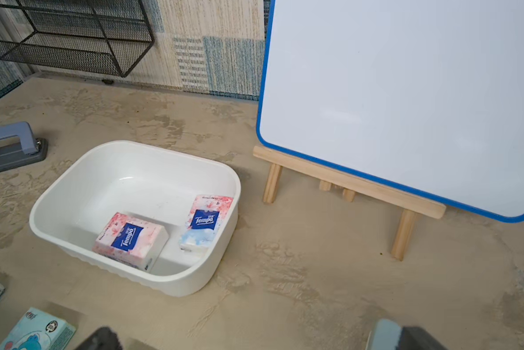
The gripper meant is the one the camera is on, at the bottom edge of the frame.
Query: Lateral offset, tool tip to the white storage box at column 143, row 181?
Result: 18.5 centimetres left, more or less.
Query: How far forward is the white storage box, measured from the fingertips along where the gripper points?
Result: The white storage box: 35.6 centimetres.
